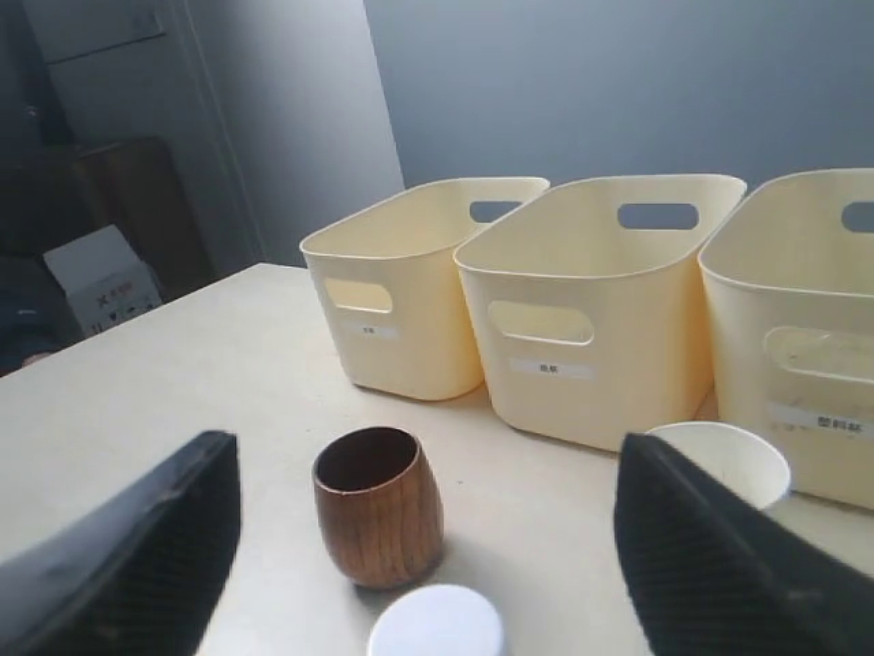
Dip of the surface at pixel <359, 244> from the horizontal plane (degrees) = 87 deg
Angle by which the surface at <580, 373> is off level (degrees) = 85 deg
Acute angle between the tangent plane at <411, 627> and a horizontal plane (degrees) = 2 deg
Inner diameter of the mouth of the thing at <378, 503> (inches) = 2.5 inches
